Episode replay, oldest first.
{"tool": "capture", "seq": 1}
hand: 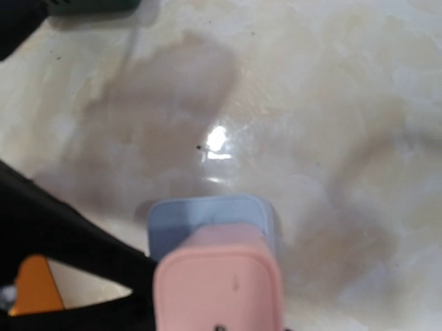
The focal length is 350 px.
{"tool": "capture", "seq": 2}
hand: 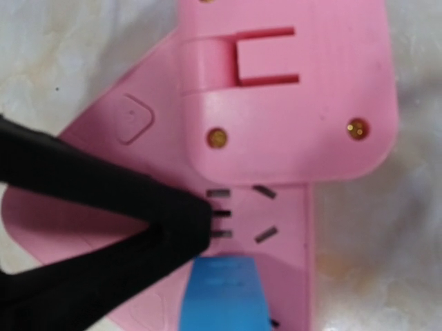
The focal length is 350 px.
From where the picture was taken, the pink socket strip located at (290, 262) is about ten centimetres away.
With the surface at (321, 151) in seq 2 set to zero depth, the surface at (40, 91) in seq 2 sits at ten centimetres.
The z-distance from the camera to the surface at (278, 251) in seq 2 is ten centimetres.
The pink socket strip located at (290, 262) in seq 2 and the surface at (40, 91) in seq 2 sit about sixteen centimetres from each other.
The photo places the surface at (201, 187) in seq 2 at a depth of eleven centimetres.
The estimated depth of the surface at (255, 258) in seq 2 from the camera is eleven centimetres.
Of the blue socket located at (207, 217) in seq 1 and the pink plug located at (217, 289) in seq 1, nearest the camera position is the pink plug.
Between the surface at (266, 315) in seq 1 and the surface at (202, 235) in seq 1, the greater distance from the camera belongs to the surface at (202, 235) in seq 1.
